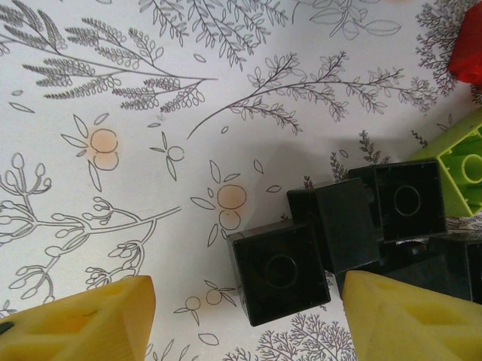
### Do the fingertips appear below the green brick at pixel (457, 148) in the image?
Yes.

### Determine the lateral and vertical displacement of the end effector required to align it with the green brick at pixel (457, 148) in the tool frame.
It's 96 millimeters right and 27 millimeters up.

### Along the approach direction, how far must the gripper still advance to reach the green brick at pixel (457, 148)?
Something like 58 millimeters.

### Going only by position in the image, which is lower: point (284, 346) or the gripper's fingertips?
Point (284, 346) is lower in the image.

